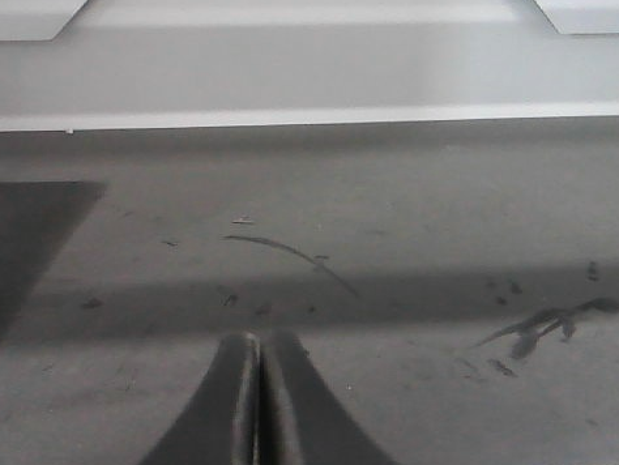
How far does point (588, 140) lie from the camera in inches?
36.58

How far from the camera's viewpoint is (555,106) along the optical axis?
1060 millimetres

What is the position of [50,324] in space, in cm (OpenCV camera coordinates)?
(-18.3, 6.5, 44.6)

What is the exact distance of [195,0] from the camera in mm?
892

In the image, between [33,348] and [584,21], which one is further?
[584,21]

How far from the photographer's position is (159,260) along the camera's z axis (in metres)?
0.55

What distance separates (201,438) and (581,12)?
1.06m

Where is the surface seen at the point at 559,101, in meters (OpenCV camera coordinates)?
(0.394, -0.209, 1.060)

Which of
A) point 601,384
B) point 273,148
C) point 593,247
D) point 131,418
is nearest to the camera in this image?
point 131,418

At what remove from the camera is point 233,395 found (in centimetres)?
9.2

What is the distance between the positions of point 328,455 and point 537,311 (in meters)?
0.45

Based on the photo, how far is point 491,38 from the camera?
994mm

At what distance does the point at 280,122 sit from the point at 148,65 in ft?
0.70

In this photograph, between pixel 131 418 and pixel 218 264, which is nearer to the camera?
pixel 131 418

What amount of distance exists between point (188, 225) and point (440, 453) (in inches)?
13.65

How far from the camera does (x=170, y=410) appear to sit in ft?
1.22

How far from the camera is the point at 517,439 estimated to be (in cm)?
36.5

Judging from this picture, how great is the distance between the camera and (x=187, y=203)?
0.67 meters

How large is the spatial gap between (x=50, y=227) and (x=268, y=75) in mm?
463

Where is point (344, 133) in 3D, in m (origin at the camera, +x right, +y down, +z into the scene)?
(0.050, -0.143, 0.937)

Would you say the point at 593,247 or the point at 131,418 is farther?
the point at 593,247

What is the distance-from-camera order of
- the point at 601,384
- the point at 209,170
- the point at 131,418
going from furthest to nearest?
the point at 209,170, the point at 601,384, the point at 131,418

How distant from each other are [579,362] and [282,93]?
0.65m
